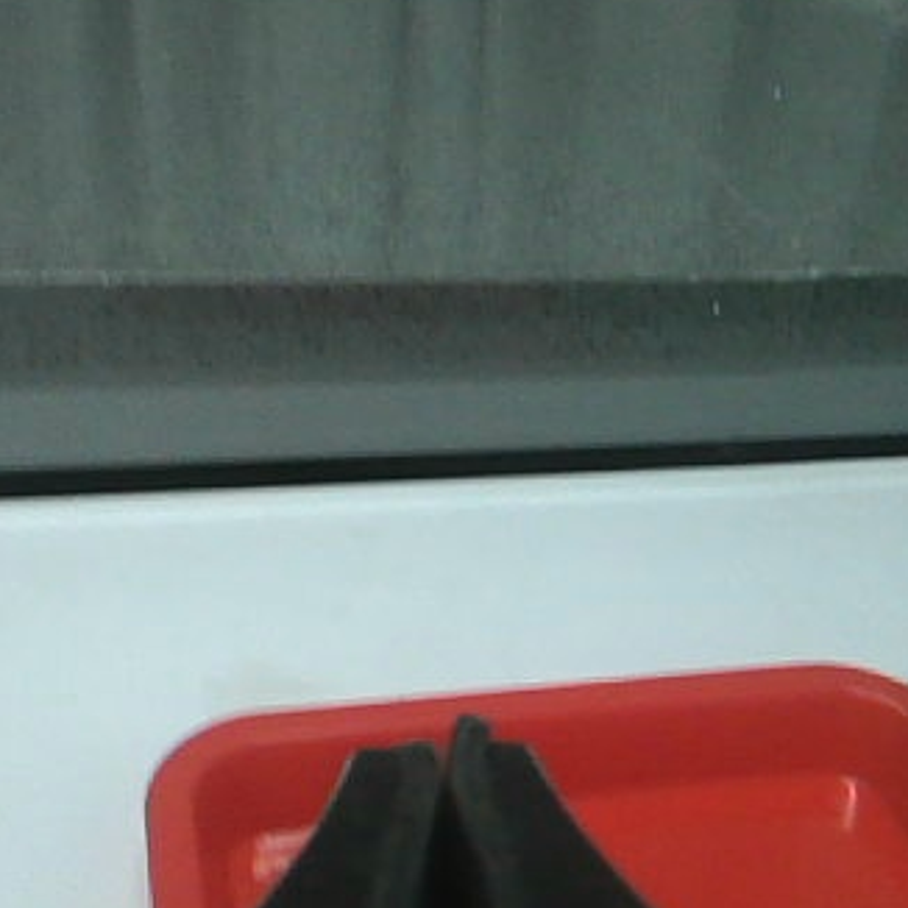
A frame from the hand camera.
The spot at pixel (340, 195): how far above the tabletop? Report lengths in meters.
About 0.100 m
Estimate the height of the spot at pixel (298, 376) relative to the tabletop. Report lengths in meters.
About 0.052 m
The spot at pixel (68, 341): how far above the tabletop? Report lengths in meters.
About 0.073 m
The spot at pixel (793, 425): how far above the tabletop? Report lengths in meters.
About 0.016 m
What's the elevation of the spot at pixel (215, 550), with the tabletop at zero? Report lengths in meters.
About 0.000 m
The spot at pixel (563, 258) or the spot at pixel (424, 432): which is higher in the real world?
The spot at pixel (563, 258)
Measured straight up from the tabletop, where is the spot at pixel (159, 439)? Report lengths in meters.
About 0.019 m
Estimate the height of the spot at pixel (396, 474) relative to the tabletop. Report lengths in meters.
About 0.000 m
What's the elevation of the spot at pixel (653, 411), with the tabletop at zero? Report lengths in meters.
About 0.024 m
